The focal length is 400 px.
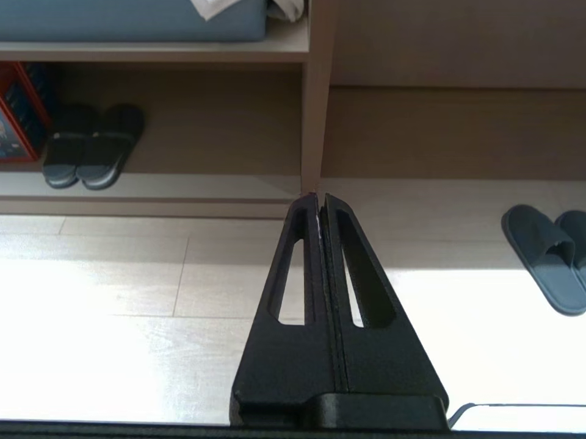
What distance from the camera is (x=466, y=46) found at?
1144mm

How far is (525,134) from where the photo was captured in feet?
3.70

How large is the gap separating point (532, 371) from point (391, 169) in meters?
0.55

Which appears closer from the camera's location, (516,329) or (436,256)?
(516,329)

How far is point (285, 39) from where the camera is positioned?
629 millimetres

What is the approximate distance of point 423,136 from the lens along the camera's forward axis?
3.669ft

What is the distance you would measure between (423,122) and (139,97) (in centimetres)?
81.0

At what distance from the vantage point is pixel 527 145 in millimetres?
1101

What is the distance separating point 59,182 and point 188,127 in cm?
33.4

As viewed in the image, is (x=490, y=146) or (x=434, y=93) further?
(x=434, y=93)

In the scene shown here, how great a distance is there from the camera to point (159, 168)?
94.1 cm

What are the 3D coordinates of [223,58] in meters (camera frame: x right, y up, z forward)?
(-0.107, 0.249, 0.609)

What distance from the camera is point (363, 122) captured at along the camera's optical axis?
3.779 feet

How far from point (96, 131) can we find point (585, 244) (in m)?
1.15

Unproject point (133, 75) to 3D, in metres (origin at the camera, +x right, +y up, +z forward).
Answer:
(-0.468, 0.425, 1.152)

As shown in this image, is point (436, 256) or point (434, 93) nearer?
point (436, 256)

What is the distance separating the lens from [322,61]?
624mm

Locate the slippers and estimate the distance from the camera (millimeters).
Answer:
(569, 261), 861 millimeters
